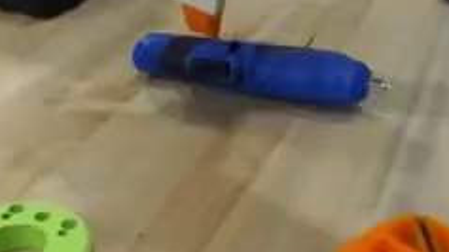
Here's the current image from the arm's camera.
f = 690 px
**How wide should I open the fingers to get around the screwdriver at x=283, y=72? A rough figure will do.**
4 centimeters

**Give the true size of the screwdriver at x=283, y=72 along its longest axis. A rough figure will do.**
21 centimeters

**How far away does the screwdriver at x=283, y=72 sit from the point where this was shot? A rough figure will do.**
56 centimeters

